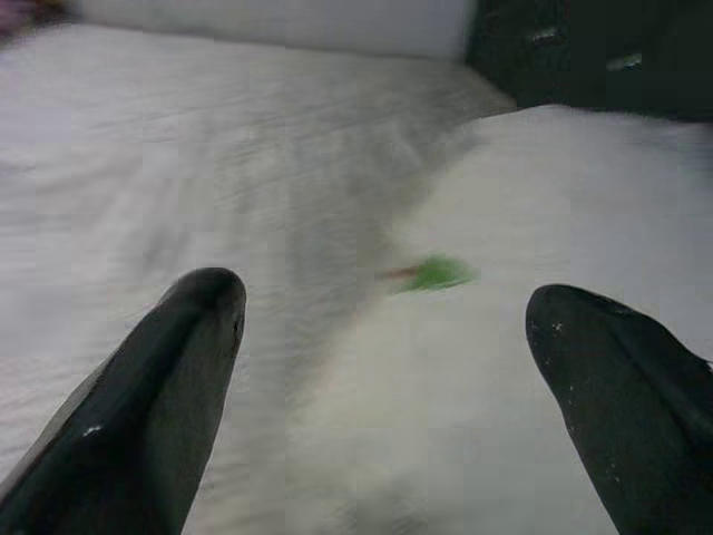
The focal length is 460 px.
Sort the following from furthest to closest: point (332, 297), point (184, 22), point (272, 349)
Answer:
point (184, 22) → point (332, 297) → point (272, 349)

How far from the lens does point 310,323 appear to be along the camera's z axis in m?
0.348

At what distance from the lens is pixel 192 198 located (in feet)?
1.458

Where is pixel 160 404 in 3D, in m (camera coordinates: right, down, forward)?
(-0.027, 0.019, 0.062)

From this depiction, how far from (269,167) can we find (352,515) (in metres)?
0.392

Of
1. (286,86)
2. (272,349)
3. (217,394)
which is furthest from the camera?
(286,86)

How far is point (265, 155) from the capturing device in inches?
21.54

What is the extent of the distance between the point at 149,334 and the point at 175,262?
1.055 feet

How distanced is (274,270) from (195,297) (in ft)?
1.008

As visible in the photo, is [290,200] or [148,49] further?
[148,49]

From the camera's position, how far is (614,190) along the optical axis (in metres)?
0.315

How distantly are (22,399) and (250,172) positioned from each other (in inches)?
12.58

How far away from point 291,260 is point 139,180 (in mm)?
185

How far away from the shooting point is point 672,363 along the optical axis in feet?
0.218

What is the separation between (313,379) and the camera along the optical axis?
12.05 inches

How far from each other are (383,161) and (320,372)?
1.237ft

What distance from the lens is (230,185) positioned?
1.567 ft

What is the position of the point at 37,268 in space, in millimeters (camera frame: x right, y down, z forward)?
(-237, 0, 333)

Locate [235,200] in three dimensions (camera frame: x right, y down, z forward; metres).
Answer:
(-0.125, -0.068, 0.459)

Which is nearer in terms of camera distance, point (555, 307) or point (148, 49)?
point (555, 307)

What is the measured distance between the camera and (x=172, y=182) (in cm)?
46.0

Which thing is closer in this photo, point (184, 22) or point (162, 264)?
point (162, 264)

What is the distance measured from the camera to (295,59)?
89.0 cm
